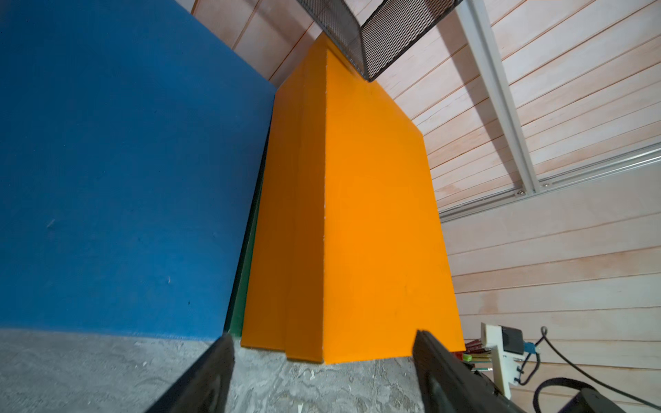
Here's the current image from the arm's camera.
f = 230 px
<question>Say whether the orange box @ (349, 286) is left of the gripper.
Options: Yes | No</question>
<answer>No</answer>
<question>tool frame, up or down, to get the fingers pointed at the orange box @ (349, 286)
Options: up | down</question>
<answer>down</answer>
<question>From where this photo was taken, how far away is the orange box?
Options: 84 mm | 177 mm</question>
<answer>177 mm</answer>
